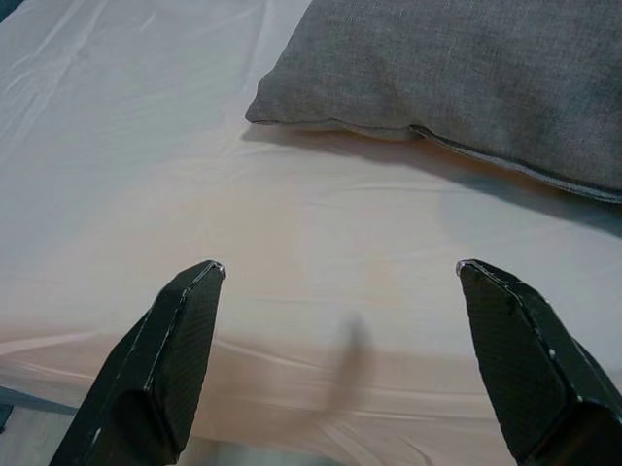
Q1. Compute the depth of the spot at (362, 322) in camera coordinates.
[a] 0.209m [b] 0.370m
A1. [a] 0.209m

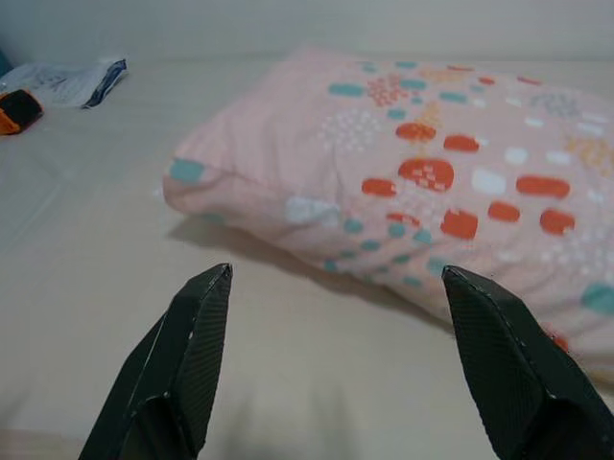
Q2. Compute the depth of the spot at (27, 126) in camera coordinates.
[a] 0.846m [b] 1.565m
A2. [a] 0.846m

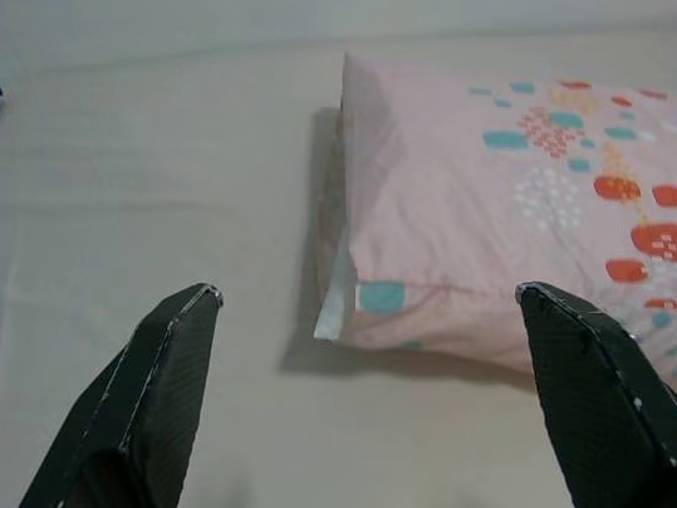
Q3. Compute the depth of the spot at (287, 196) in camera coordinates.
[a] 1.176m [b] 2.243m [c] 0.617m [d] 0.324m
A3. [c] 0.617m

